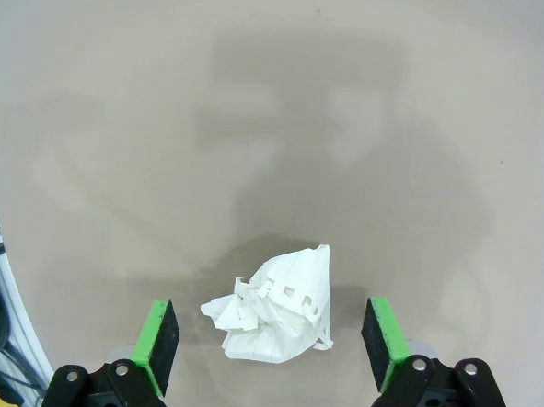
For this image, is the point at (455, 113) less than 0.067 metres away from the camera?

no

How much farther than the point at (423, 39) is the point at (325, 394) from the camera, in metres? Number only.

0.041

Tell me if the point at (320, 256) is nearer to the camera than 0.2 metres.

yes

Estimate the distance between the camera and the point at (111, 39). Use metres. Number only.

0.128

